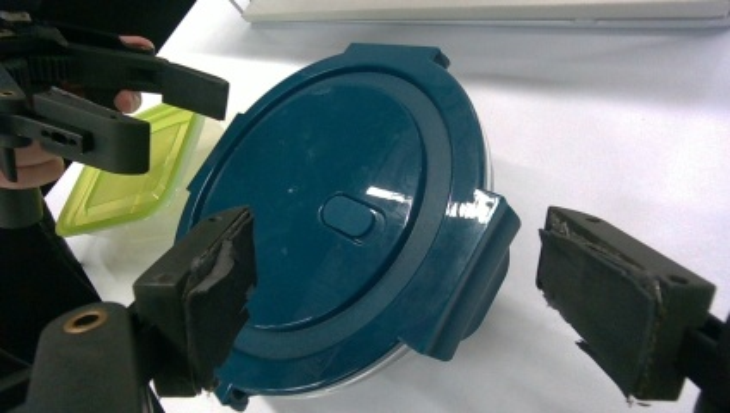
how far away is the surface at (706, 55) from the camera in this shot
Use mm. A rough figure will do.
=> About 162 mm.
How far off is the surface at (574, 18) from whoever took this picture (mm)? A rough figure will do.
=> About 194 mm.
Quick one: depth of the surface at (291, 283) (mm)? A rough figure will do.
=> About 131 mm.
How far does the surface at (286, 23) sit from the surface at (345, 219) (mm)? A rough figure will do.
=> About 304 mm.
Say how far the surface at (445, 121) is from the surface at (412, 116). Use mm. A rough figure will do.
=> About 13 mm.
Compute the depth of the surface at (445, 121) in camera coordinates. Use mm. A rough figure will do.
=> About 129 mm.
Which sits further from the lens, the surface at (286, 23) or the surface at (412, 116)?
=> The surface at (286, 23).
